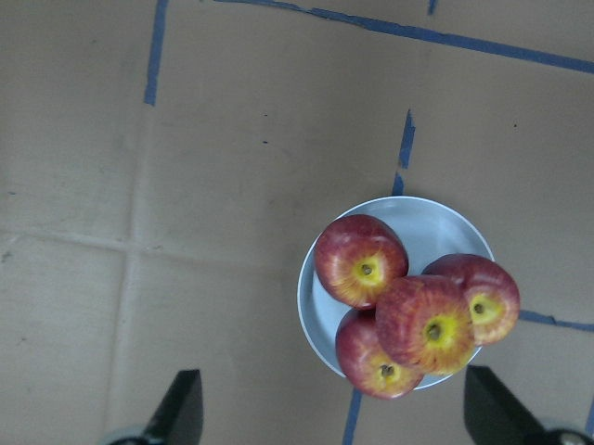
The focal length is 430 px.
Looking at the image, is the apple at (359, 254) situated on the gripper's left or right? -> Confirmed: right.
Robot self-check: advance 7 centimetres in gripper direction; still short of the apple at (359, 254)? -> Yes
